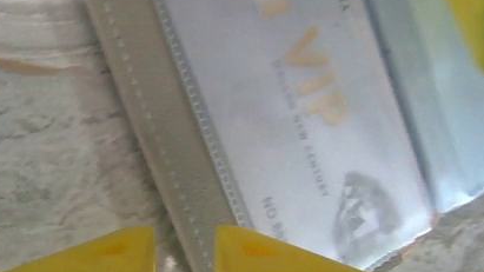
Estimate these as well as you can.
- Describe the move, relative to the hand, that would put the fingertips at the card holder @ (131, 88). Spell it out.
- thirteen millimetres left, twenty millimetres up and thirty-three millimetres forward
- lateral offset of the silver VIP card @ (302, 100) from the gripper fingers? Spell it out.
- thirty-two millimetres right
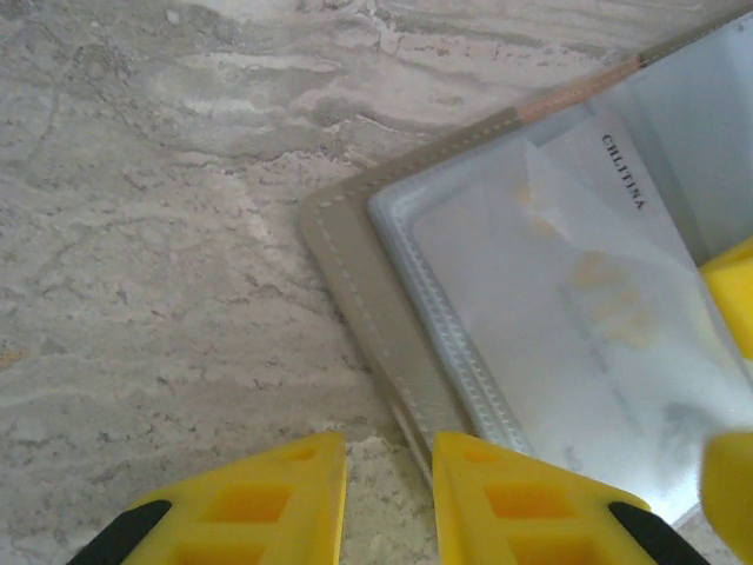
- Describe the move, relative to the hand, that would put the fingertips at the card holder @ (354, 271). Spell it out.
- seven millimetres left, thirty-one millimetres up and twenty-two millimetres forward
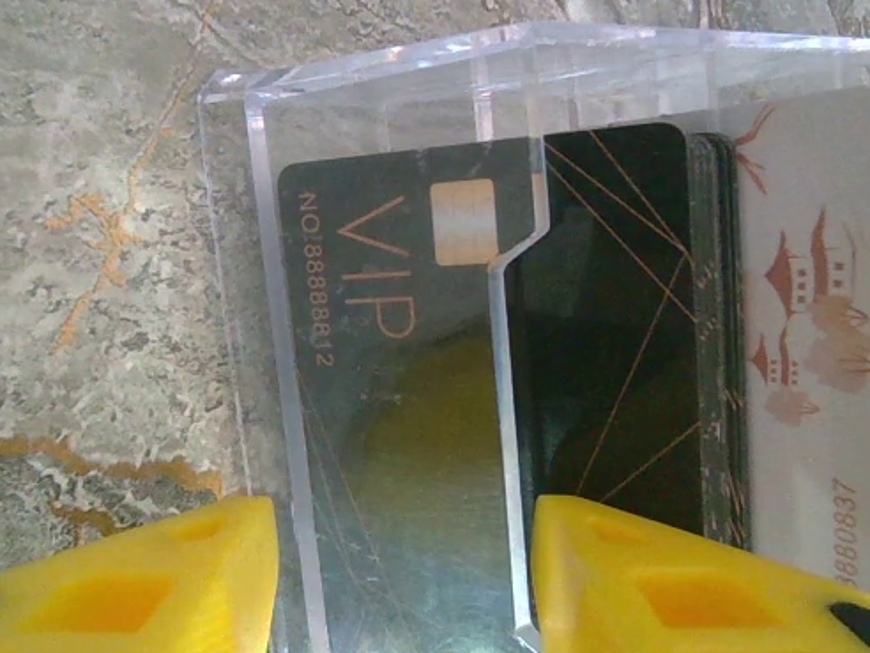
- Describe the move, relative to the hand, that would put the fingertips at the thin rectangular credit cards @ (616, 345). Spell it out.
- twenty-eight millimetres right, twenty-four millimetres up and nine millimetres forward
